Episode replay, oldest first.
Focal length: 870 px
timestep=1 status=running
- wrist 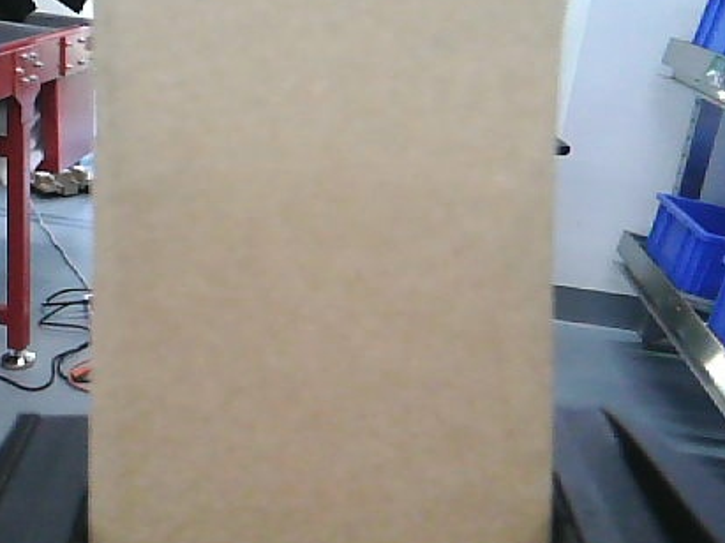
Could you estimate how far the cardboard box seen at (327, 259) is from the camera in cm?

8.5

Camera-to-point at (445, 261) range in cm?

8.6

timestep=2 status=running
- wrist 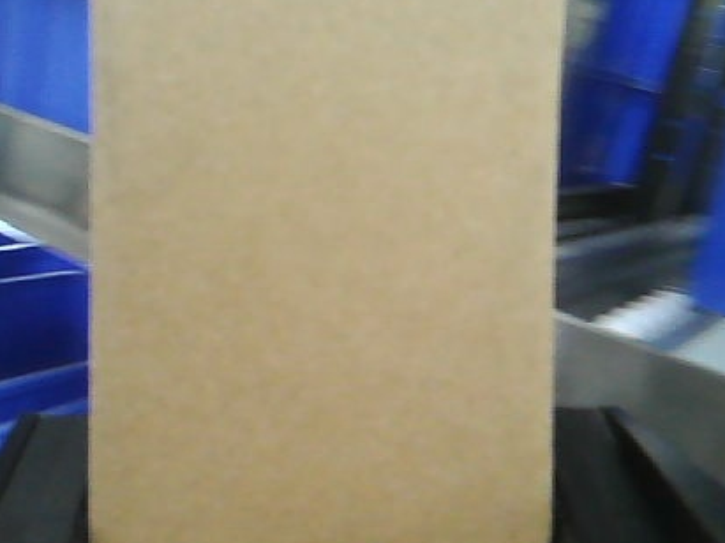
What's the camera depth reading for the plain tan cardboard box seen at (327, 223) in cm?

10.1

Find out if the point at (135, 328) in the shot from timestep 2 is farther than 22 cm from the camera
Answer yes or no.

No.

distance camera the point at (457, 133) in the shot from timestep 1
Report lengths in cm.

8.5

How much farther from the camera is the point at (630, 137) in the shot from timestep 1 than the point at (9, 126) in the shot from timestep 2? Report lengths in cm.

183.0

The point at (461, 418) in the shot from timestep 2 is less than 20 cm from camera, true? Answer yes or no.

Yes.

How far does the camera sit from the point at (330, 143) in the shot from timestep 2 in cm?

9.9

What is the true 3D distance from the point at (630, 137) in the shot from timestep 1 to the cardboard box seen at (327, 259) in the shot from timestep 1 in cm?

270.2

